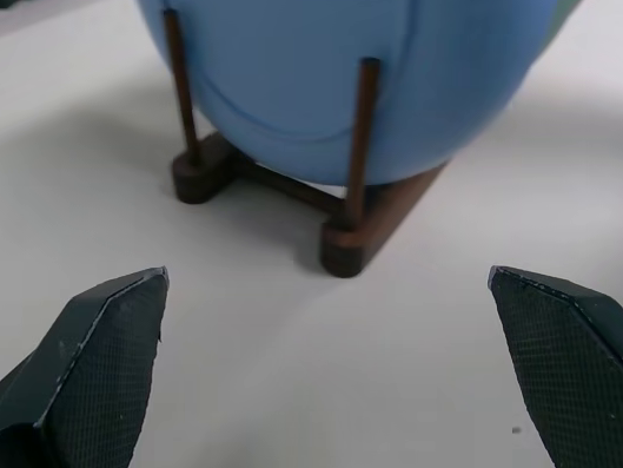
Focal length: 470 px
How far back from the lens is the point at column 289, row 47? 17.5 centimeters
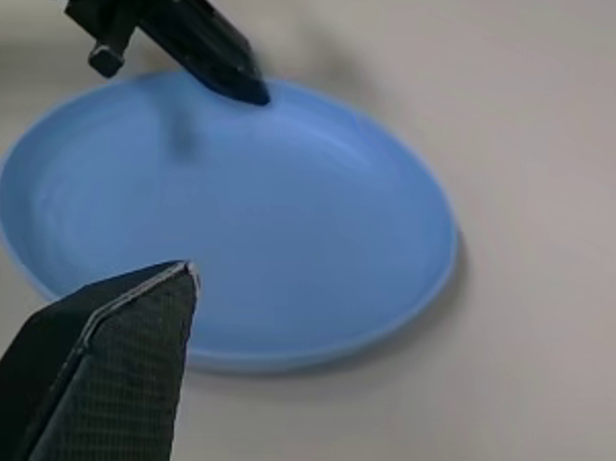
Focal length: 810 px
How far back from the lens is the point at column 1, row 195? 33.4 centimeters
